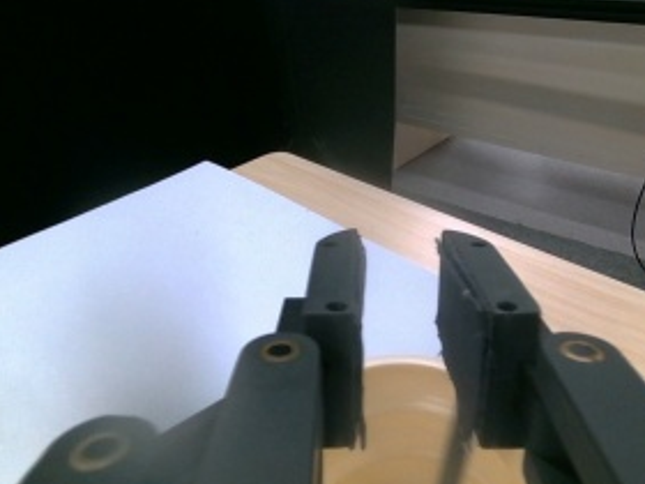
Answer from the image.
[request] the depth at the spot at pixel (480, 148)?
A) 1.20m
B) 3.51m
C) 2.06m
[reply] C
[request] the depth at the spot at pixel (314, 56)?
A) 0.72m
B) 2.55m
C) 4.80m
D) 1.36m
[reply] D
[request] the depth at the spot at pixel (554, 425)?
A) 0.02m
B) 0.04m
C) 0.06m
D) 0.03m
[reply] C
